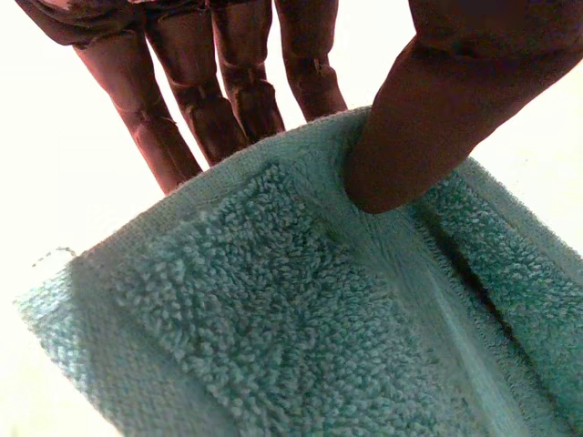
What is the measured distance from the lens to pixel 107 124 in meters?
0.678

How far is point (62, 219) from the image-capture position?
0.631m

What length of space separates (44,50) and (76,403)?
0.631 metres

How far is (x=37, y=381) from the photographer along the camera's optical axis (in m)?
0.579

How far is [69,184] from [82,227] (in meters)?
0.083

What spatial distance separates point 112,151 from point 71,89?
13.3cm

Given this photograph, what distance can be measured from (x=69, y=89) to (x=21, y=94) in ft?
0.261

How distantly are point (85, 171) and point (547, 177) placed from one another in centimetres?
109.5

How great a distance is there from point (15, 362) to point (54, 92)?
0.473m

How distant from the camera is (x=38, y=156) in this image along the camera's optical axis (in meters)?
0.637

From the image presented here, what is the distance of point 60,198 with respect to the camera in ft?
2.088

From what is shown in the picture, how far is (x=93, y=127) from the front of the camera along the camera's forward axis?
66.9 centimetres

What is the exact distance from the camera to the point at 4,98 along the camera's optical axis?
0.637 m

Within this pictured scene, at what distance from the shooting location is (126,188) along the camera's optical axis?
66.9 centimetres

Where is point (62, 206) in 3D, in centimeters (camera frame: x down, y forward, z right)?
(-2.8, 63.5, -41.2)

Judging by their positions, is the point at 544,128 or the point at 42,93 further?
the point at 544,128

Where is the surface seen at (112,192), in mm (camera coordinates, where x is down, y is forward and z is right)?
(-54, 661, -334)

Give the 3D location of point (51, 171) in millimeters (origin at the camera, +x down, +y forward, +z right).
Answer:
(-90, 640, -435)

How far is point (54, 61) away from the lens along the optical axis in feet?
2.151
